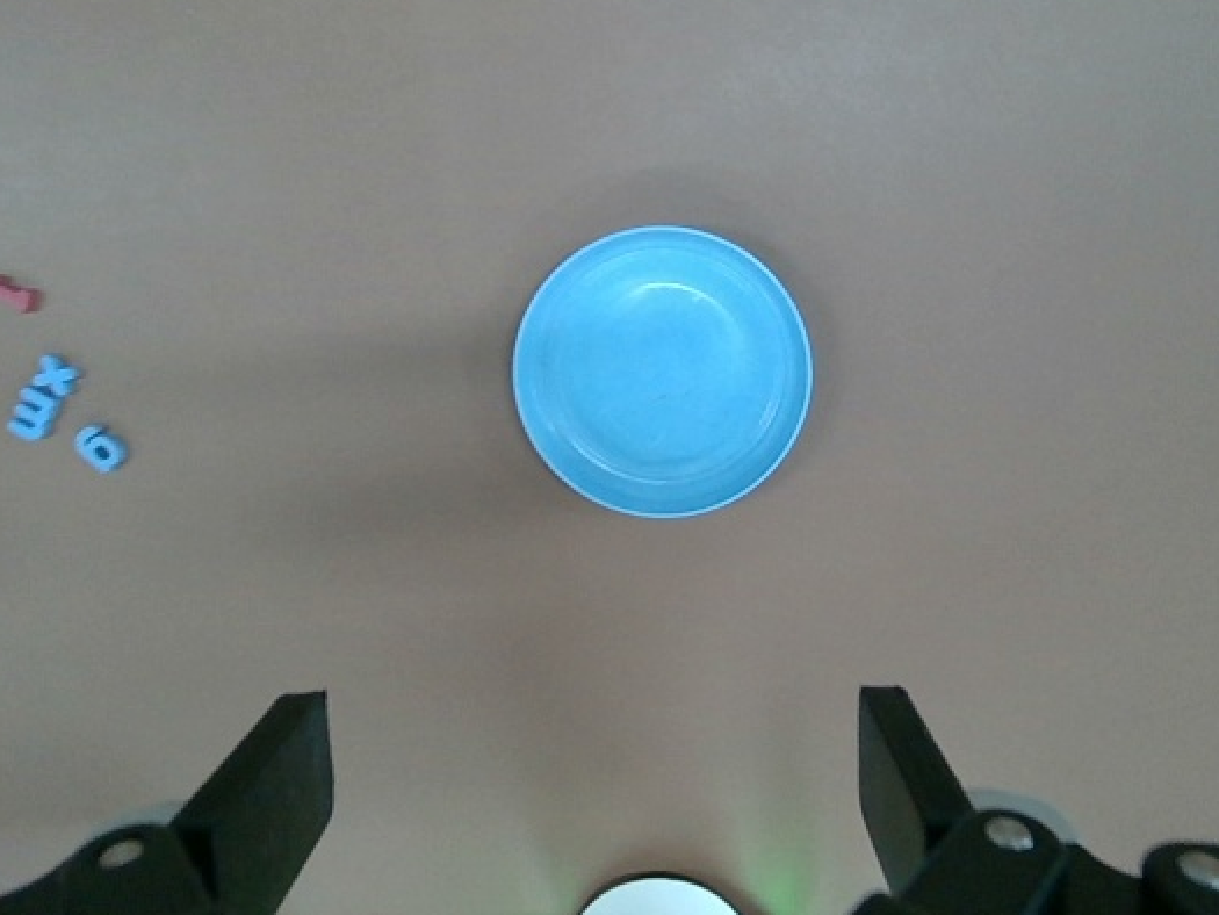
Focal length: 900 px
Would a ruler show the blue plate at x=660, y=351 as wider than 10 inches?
No
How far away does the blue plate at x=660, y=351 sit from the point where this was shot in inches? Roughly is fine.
Depth: 24 inches.
